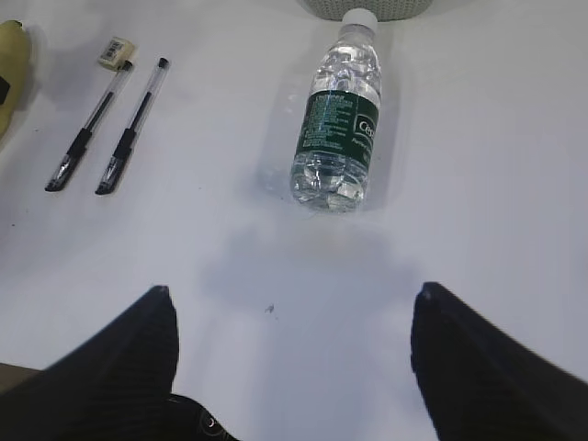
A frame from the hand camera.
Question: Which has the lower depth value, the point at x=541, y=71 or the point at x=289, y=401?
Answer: The point at x=289, y=401.

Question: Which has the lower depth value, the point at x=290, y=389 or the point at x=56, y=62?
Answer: The point at x=290, y=389.

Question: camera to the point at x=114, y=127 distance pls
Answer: Around 44.2 cm.

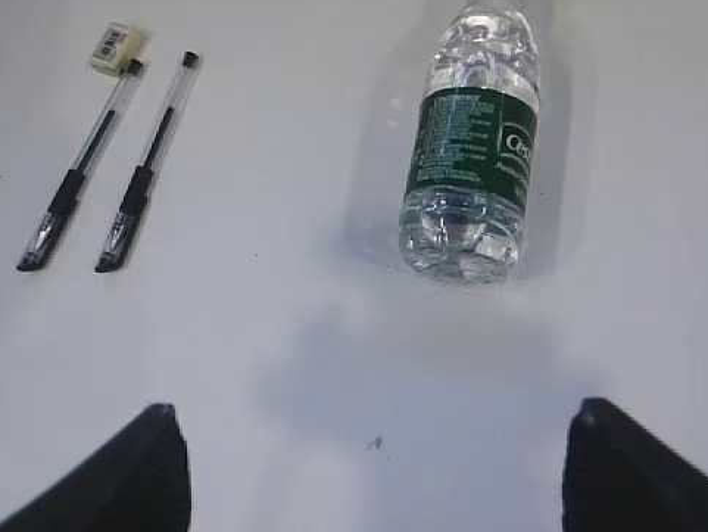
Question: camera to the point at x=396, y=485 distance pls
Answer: Around 35.1 cm.

